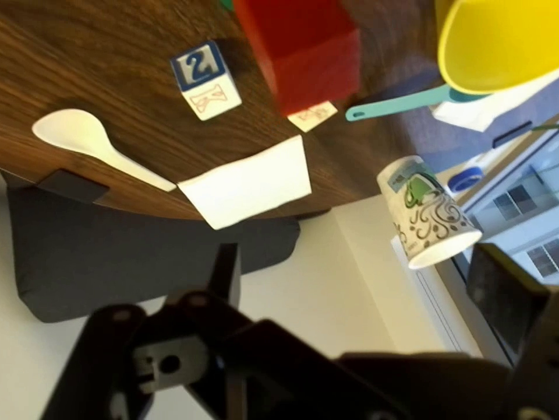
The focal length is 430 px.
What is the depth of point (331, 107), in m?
0.320
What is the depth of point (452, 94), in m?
0.362
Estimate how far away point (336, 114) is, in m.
0.385
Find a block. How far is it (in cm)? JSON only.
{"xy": [207, 86], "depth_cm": 25.6}
